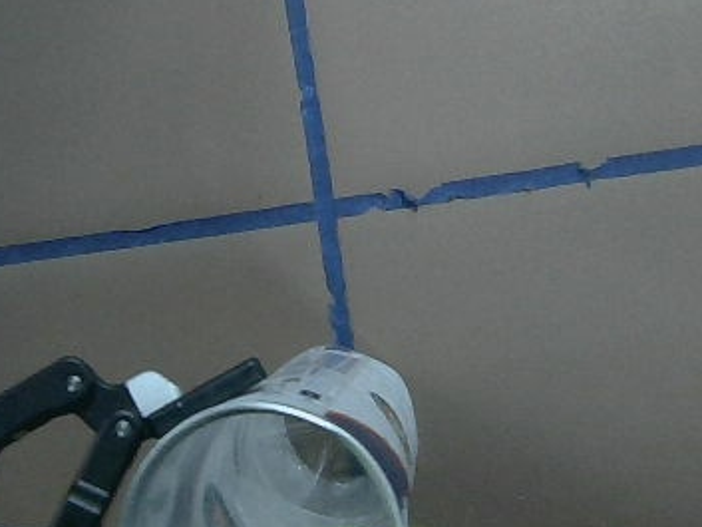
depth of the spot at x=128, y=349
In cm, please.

That's 46.7 centimeters.

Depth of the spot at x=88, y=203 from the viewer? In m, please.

0.473 meters, roughly.

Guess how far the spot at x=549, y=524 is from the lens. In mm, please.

It's about 447 millimeters away.

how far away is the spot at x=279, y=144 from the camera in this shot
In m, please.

Somewhere near 0.466 meters.

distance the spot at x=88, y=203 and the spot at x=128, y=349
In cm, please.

Around 7.9 centimeters.

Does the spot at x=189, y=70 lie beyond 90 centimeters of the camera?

nope

